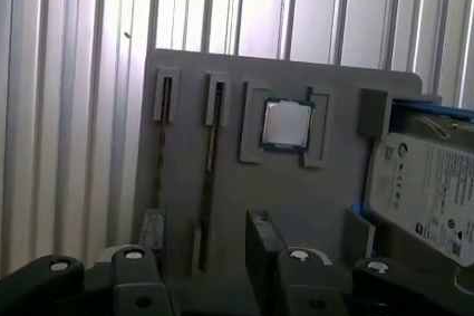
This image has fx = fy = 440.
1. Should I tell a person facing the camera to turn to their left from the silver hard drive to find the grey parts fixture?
no
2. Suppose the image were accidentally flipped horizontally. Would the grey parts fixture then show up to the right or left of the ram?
left
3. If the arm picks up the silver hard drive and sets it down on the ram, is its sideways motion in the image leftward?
yes
